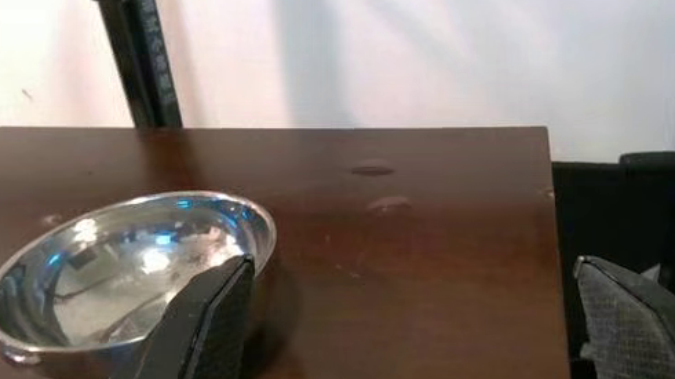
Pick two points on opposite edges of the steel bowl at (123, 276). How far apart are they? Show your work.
Physical size ≈ 15.0 cm
Edge pixels: (6, 356), (239, 197)
Apparent size = √((239 − 6)² + (356 − 197)²) = 282 px
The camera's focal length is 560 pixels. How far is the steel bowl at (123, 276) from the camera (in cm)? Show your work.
Depth = focal length × physical size / apparent size = 560 × 15.0 / 282 = 29.8 cm
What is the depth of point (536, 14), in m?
0.763
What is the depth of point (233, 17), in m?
0.861
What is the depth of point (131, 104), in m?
0.843
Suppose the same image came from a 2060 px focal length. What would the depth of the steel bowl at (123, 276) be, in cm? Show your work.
Depth = focal length × physical size / apparent size = 2060 × 15.0 / 282 = 109.6 cm
